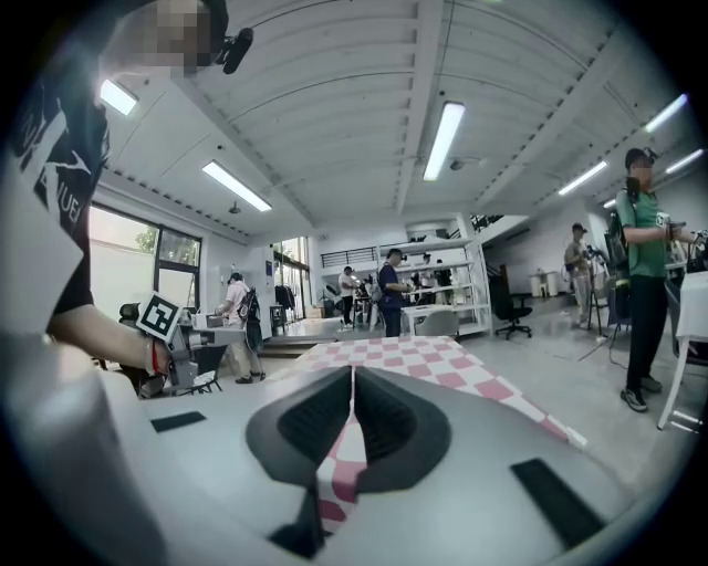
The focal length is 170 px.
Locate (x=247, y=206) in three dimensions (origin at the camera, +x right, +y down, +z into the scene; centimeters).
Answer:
(-203.7, -149.2, 263.2)

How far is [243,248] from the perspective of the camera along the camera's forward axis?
12.429ft

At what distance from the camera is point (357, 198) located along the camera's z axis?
301.3 cm

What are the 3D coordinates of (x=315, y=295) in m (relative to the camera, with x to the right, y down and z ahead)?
(-1.397, 0.355, 5.700)

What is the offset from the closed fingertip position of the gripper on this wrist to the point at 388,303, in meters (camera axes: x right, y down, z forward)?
(0.437, 0.182, 2.047)

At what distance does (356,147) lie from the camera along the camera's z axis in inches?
70.54

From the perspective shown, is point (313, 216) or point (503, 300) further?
point (313, 216)

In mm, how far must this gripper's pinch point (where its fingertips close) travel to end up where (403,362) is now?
517

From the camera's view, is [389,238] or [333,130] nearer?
[333,130]

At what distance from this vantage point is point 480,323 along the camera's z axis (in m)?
2.90

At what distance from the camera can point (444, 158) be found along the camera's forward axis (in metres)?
1.57

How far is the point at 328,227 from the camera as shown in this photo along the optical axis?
144.01 inches

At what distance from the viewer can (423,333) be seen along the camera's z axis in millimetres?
1578

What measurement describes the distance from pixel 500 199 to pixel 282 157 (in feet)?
14.56

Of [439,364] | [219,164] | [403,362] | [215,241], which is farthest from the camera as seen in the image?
[215,241]

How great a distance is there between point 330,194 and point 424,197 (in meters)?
1.90

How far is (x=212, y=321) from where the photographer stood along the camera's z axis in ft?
6.38

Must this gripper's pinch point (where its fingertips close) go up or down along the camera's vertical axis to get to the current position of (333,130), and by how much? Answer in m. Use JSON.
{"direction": "up", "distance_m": 1.827}

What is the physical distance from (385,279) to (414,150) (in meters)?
1.69

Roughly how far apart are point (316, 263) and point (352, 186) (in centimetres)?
347.2

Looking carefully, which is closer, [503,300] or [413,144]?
[413,144]

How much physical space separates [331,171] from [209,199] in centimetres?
216.5

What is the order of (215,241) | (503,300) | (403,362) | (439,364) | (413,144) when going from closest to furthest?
(439,364), (403,362), (413,144), (503,300), (215,241)

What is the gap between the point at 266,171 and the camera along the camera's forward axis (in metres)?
1.82

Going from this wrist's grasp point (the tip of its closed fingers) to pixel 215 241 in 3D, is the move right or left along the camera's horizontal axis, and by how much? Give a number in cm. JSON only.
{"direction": "left", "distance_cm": 301.0}

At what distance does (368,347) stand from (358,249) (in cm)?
508.2

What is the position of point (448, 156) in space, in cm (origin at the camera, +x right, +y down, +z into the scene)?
(137.0, -191.7, 191.7)
